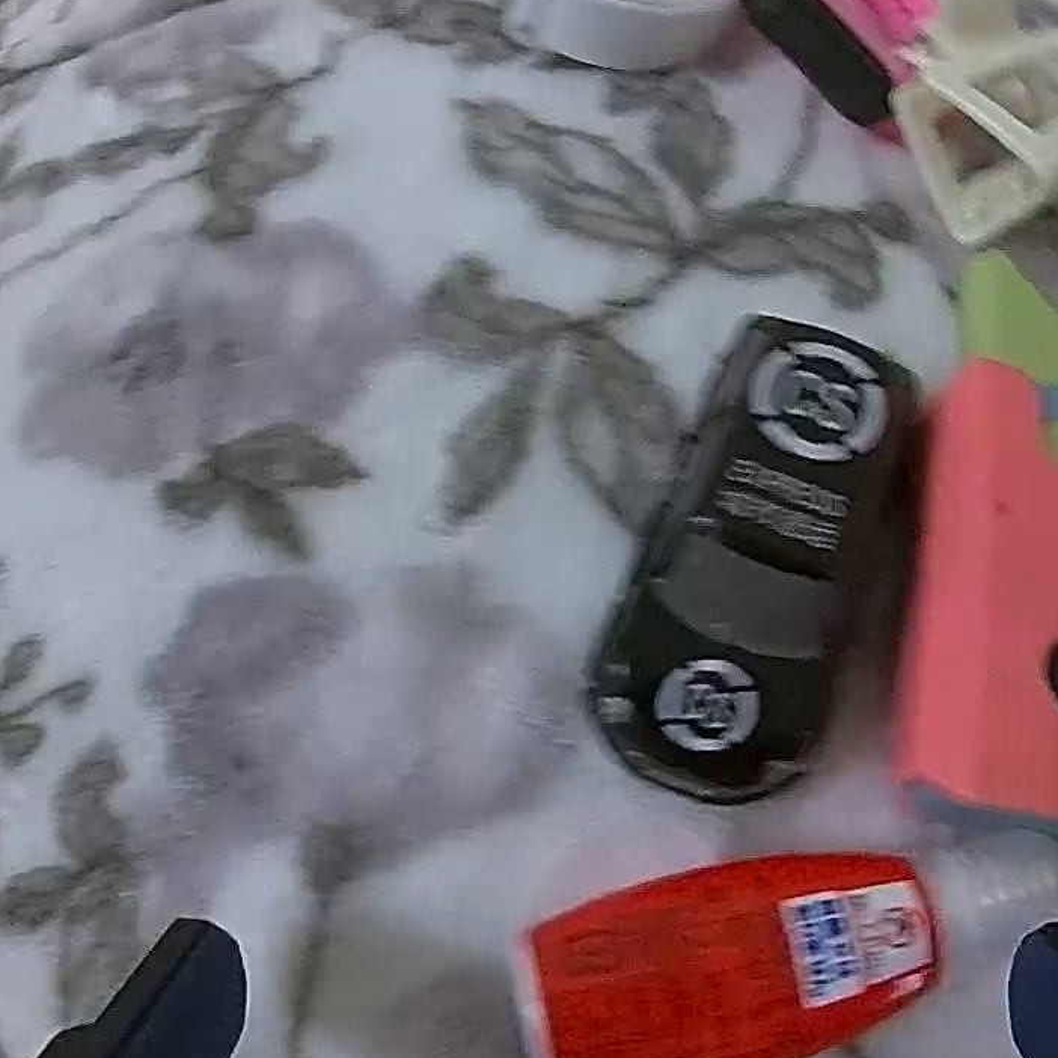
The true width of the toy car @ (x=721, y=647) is 1.1 in.
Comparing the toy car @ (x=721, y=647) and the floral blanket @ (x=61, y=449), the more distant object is the floral blanket.
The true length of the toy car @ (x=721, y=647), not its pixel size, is 2.6 in.
